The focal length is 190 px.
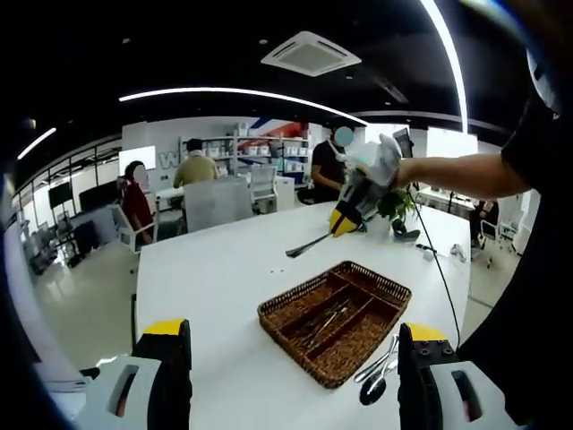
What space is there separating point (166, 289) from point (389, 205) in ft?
3.124

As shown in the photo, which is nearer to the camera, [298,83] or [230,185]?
[230,185]

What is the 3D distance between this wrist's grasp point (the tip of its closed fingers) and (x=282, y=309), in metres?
0.369

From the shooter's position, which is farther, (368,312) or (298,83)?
(298,83)

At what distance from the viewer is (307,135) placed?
519.7 cm

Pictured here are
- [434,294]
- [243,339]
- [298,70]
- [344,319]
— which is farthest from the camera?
[298,70]

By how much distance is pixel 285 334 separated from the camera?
1.242ft

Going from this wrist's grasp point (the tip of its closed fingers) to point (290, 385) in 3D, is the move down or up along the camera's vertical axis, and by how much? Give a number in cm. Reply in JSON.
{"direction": "down", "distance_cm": 23.9}

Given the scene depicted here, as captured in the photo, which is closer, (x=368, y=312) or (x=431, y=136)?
(x=368, y=312)

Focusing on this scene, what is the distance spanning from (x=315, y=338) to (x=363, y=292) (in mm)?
181

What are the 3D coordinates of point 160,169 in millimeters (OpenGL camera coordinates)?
(-3183, 1461, -3384)

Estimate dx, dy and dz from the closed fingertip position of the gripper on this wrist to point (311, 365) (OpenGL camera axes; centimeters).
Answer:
(2.7, -18.8, -15.6)

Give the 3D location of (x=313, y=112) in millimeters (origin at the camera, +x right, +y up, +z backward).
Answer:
(474, 3486, -4693)

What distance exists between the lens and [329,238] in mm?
892

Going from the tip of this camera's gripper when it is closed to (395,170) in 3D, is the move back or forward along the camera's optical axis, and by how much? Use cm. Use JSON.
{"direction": "forward", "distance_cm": 13.2}

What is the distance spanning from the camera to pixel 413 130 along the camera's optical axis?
392.9cm

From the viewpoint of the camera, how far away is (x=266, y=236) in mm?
905

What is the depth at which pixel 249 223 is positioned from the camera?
1.079 metres

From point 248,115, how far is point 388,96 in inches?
132.72

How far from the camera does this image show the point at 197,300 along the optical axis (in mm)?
475

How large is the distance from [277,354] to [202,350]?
0.168m

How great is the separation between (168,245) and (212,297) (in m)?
0.519

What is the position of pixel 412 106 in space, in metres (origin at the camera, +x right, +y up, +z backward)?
(2.707, 2.979, -3.104)

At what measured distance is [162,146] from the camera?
10.571 feet

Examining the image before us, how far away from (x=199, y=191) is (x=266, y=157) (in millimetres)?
3787

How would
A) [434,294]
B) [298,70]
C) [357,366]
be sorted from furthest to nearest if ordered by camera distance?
1. [298,70]
2. [434,294]
3. [357,366]

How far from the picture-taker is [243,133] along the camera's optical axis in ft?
13.431
